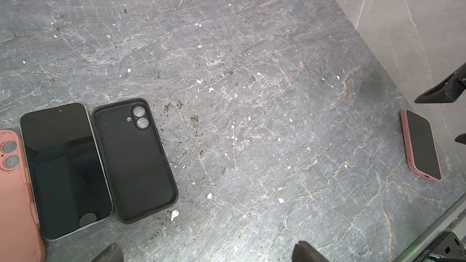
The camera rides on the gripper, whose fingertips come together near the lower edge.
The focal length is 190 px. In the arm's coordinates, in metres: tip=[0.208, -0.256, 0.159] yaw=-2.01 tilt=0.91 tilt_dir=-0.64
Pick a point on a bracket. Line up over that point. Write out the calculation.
Bracket: pixel (424, 259)
Spot straight below the gripper: (177, 247)
Gap right in the picture ≈ 0.400 m
Gap up in the picture ≈ -0.023 m
Picture right, in the arm's axes = (cos(yaw), sin(yaw)) = (cos(-2.01), sin(-2.01)) = (-0.425, -0.905)
Picture up, in the arm's axes = (-sin(yaw), cos(yaw)) = (0.905, -0.425)
Move = gap right * picture right + gap up * picture up = 0.400 * (-0.425, -0.905) + (-0.023) * (0.905, -0.425) = (-0.191, -0.352) m
Target = tip + move = (0.208, -0.256) + (-0.191, -0.352) = (0.017, -0.608) m
Length of the move = sqrt((-0.191)^2 + (-0.352)^2) = 0.400 m
Lined up to begin with (within 0.02 m)? 0.400 >= 0.02, so no
